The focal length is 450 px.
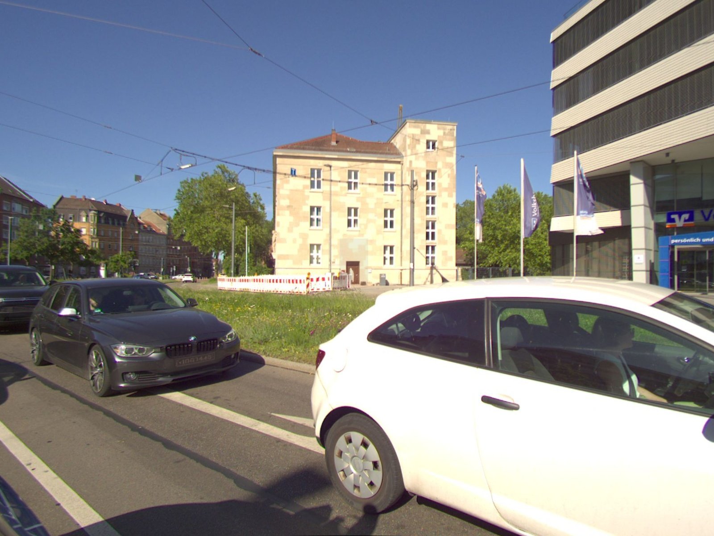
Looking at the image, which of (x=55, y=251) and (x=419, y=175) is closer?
(x=419, y=175)

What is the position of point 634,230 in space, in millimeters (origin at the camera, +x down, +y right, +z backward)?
(-2337, 17803, -28882)

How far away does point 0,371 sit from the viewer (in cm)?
678

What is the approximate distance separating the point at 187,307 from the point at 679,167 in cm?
3307

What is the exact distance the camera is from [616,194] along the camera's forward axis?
31.6 metres

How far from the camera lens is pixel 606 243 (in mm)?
33569

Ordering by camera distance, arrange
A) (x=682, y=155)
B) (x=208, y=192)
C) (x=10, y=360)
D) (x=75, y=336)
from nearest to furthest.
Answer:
(x=75, y=336), (x=10, y=360), (x=682, y=155), (x=208, y=192)

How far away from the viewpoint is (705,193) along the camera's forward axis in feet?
92.0

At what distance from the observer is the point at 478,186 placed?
24489 mm

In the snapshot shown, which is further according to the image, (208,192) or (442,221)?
(208,192)

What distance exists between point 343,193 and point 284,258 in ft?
27.2

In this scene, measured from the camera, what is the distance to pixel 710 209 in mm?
27614

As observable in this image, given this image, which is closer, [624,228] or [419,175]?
[624,228]

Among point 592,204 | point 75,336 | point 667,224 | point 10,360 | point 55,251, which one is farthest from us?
point 55,251

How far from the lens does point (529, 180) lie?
23307mm

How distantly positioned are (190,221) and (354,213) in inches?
1136

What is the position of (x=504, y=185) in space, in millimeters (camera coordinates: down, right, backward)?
(-12545, 23058, -69894)

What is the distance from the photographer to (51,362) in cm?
660

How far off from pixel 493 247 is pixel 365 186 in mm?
33417

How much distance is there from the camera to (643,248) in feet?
93.6

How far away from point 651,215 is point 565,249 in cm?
880

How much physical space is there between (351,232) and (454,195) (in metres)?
10.6

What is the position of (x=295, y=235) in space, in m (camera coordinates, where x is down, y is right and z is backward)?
(-3.00, -5.85, -41.68)
